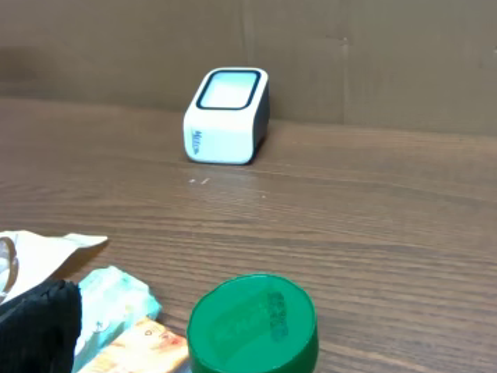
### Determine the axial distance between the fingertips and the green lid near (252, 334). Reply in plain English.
Counting only the direction the gripper points, the green lid near (252, 334) is ahead of the jaw tips by 0.089 m.

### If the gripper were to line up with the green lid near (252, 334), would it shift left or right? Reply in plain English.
Compared with the jaws, the green lid near (252, 334) is off to the left.

